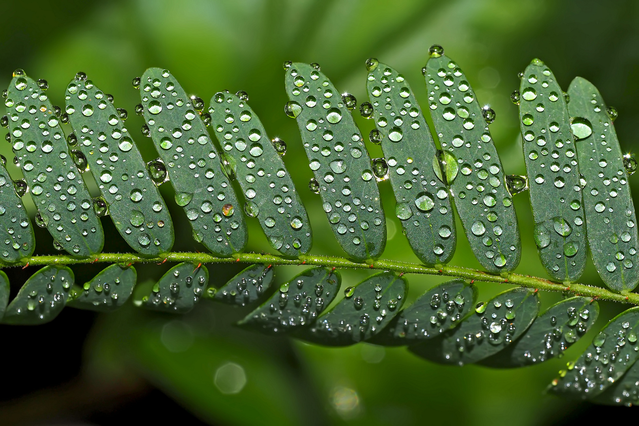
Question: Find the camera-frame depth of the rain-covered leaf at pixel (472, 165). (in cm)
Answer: The depth is 4cm.

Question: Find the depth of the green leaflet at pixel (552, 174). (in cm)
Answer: The depth is 4cm.

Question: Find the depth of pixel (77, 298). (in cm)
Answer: The depth is 4cm.

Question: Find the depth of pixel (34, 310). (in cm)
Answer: The depth is 4cm.

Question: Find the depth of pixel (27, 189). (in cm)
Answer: The depth is 4cm.

